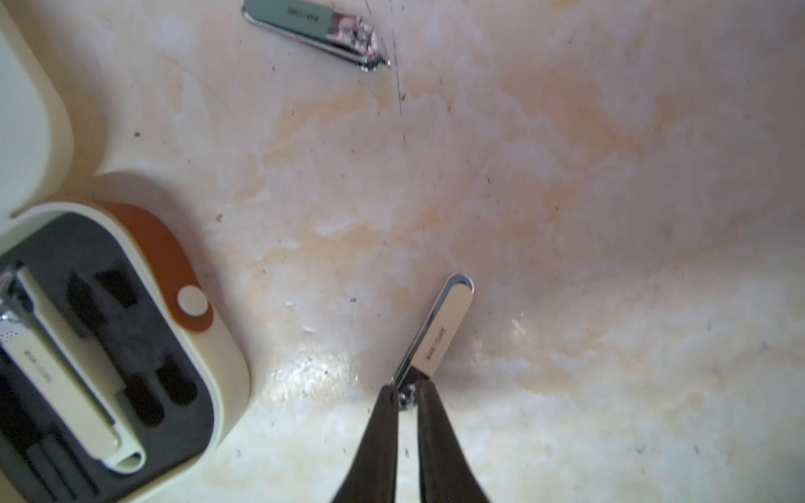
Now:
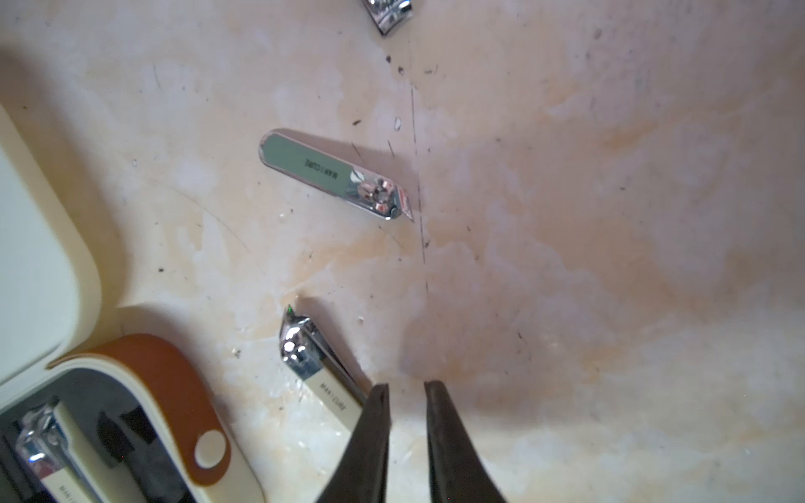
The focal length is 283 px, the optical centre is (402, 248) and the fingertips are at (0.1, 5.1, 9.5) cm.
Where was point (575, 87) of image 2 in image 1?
out of view
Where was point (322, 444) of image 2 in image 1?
[307, 303]
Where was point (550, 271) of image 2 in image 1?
[512, 118]
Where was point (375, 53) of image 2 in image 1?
out of view
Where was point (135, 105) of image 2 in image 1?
out of view
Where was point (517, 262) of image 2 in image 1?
[484, 111]
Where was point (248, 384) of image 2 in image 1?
[231, 248]
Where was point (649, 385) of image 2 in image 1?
[600, 218]
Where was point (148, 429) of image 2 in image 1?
[125, 287]
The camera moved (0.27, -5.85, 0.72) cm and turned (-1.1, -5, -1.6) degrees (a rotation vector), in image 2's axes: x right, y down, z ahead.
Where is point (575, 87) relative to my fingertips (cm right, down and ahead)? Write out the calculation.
Match in image 1: out of view, so can't triangulate
Estimated depth ≈ 9.8 cm
Right of the camera ≈ 6.0 cm
Down from the camera ≈ -5.2 cm
Offset = (right, down, depth) - fingertips = (6.0, -5.2, 9.8) - (0.1, 5.1, 9.5) = (5.9, -10.3, 0.3) cm
If I closed now, would that point be between the fingertips? no
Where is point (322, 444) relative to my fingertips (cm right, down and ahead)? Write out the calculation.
Match in image 1: (307, 303)
Lens distortion: small
With the camera's turn undone = (307, 303) rotated by (1.1, 5, 1.6) degrees = (333, 294)
Disparity in y = 294 - 444 = -150 px
Pixels from centre = 294 - 248 = 46 px
Depth = (focal length × move down - pixels from centre × move ahead) / disparity = (283 × (-5.85) - 46 × 0.72) / (-150) = (-1655.55 - 33.12) / (-150) = -1688.67 / (-150) = 11.3 cm
Right of the camera ≈ -3.2 cm
Down from the camera ≈ 7.3 cm
Offset = (right, down, depth) - fingertips = (-3.2, 7.3, 11.3) - (0.1, 5.1, 9.5) = (-3.3, 2.2, 1.8) cm
If I closed now, would that point be between the fingertips? no
